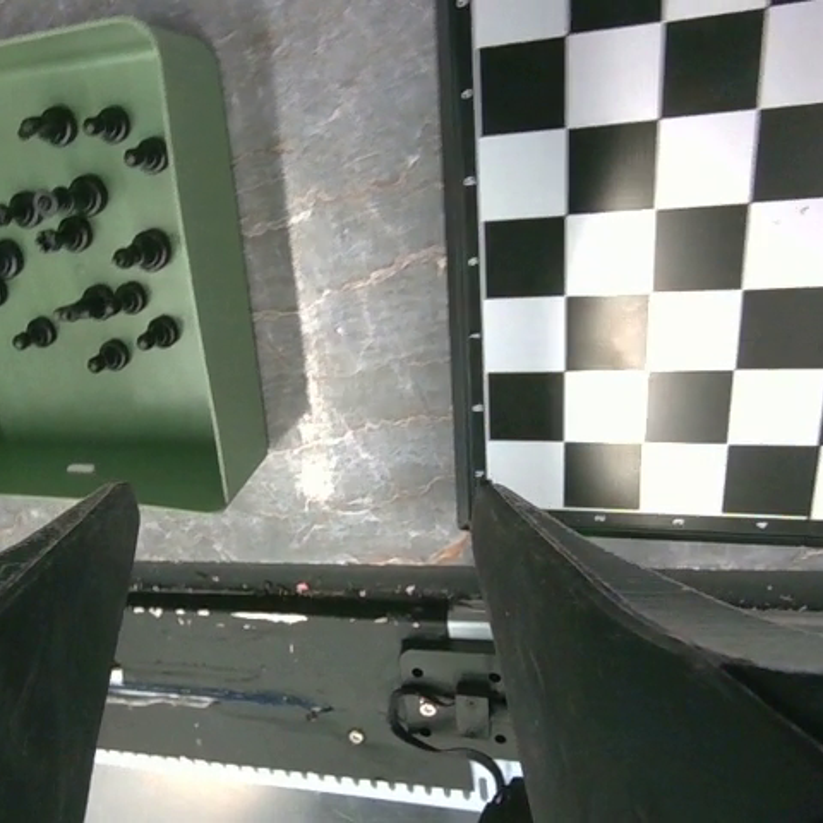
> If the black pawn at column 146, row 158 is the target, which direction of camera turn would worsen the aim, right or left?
right
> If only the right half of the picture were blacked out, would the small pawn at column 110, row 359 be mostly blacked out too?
no
